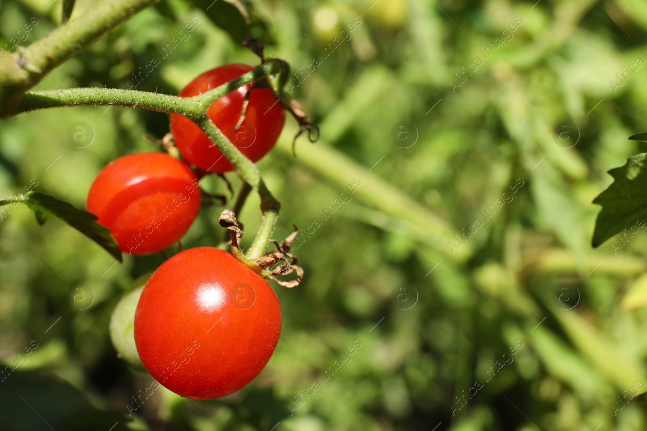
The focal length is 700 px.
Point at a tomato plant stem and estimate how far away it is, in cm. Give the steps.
Position in the image: (186, 111)
Edge pixels: (27, 91), (280, 204)
Size in the image = sqrt((280 - 27)^2 + (204 - 91)^2) = 277 px
Real size ≈ 4.9 cm
Distance from the camera = focal length * real size / size in the image = 700 * 4.9 / 277 = 12.4 cm
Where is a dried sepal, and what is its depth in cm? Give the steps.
Position in the image: (268, 258)
Edge pixels: (218, 220), (301, 279)
Size in the image = sqrt((301 - 218)^2 + (279 - 220)^2) = 102 px
Real size ≈ 1.8 cm
Distance from the camera = focal length * real size / size in the image = 700 * 1.8 / 102 = 12.4 cm
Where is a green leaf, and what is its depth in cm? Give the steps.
Position in the image: (72, 219)
Edge pixels: (25, 194), (121, 253)
Size in the image = sqrt((121 - 25)^2 + (253 - 194)^2) = 113 px
Real size ≈ 2.0 cm
Distance from the camera = focal length * real size / size in the image = 700 * 2.0 / 113 = 12.4 cm
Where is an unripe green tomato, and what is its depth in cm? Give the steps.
Position in the image: (127, 323)
Edge pixels: (124, 359), (134, 280)
Size in the image = sqrt((134 - 124)^2 + (359 - 280)^2) = 80 px
Real size ≈ 1.6 cm
Distance from the camera = focal length * real size / size in the image = 700 * 1.6 / 80 = 14.0 cm
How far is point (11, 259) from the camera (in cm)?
26.9
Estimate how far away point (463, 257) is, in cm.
21.8
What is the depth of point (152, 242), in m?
0.140
